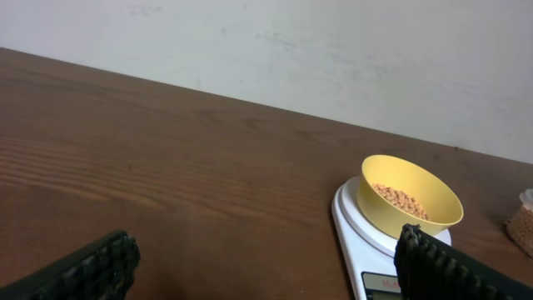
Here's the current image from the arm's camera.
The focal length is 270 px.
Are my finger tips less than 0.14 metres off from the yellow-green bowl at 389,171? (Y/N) N
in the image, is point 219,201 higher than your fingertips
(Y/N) Y
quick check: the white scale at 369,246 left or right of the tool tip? right
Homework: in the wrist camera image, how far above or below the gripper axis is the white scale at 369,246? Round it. 0.16 metres down
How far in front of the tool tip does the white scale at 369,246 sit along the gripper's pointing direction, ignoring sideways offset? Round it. ~0.15 metres
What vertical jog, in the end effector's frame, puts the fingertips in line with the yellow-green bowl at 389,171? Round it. 0.12 metres down
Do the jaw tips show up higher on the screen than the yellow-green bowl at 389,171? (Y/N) N
